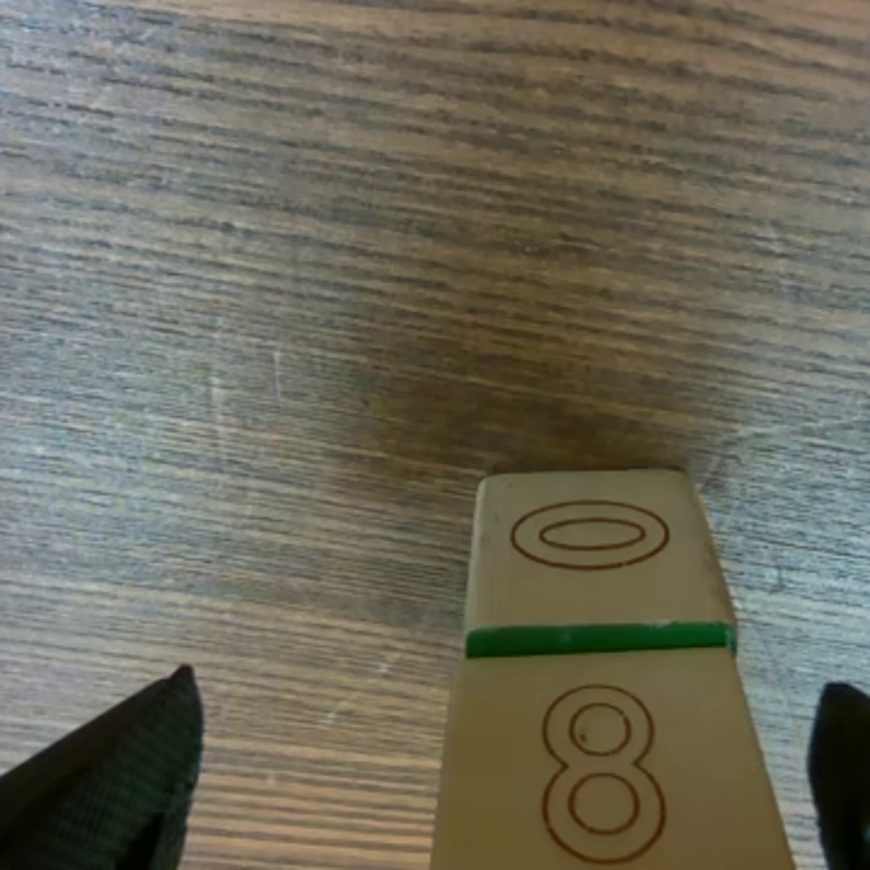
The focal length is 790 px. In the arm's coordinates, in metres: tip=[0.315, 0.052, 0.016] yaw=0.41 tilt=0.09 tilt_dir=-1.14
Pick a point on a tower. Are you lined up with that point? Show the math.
Tower: pixel (600, 602)
Going straight down, the gripper lands at: (504, 566)
Gap right in the image: about 0.011 m
Gap up in the image: about 0.017 m, ignoring height (the point only appears below the landing spot because of the viewpoint)
Image right, in the arm's axes = (cos(yaw), sin(yaw)) = (cos(0.41), sin(0.41)) = (0.917, 0.399)
Image up, in the arm's axes = (-sin(yaw), cos(yaw)) = (-0.399, 0.917)
Move = gap right * image right + gap up * image up = 0.011 * (0.917, 0.399) + 0.017 * (-0.399, 0.917) = (0.003, 0.020) m
Target = tip + move = (0.315, 0.052) + (0.003, 0.020) = (0.318, 0.072) m
Length of the move = sqrt(0.003^2 + 0.020^2) = 0.02022 m
Lined up (within 0.02 m)? 0.02022 >= 0.02, so no
